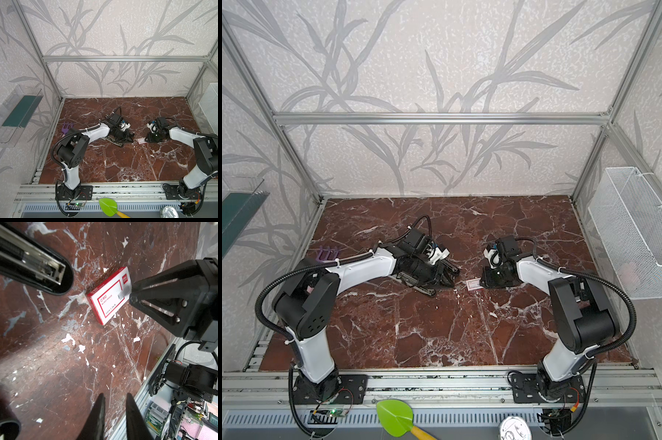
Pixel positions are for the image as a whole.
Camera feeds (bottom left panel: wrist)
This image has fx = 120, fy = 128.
**Given the gripper's current pointing direction, how far ahead of the fingertips is the opened stapler located at column 17, row 259 in mm?**
18 millimeters.

**For pointing straight at the opened stapler located at column 17, row 259, is the needed shift up or down in the camera frame?**
Up.

**Compared with the jaws, is the opened stapler located at column 17, row 259 on the left or the right?**
Left.

